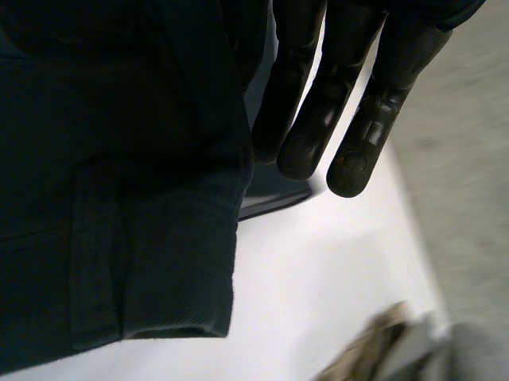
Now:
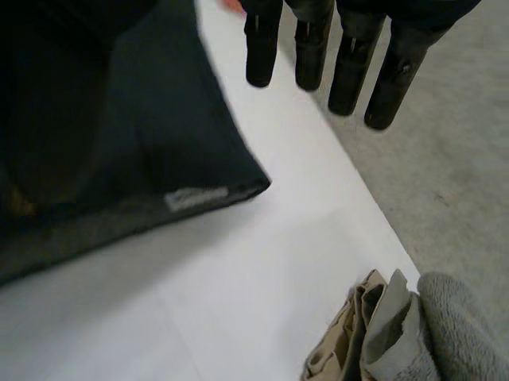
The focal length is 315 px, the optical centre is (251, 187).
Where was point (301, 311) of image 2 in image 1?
[321, 327]
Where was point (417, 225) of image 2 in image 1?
[457, 267]
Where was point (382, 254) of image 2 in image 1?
[412, 287]
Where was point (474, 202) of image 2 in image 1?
out of view
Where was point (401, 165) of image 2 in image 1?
[455, 201]
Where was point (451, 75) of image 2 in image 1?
out of view
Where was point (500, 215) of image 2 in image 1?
out of view
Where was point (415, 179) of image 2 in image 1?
[467, 219]
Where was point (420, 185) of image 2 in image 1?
[471, 226]
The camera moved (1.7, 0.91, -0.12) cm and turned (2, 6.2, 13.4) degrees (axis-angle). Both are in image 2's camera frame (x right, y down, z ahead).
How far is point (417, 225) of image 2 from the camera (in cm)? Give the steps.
Match in image 1: (457, 267)
Lens distortion: small
Corrected for the turn = (457, 267) rotated by (-2, -6.2, -13.4) degrees = (426, 230)
Parallax in x = 426 - 417 = 9 px, too small to triangulate
Estimated depth: about 62.5 cm
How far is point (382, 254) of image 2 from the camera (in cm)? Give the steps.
Match in image 1: (412, 287)
Lens distortion: small
Corrected for the turn = (412, 287) rotated by (-2, -6.2, -13.4) degrees = (391, 259)
Parallax in x = 391 - 382 = 9 px, too small to triangulate
Estimated depth: about 53.3 cm
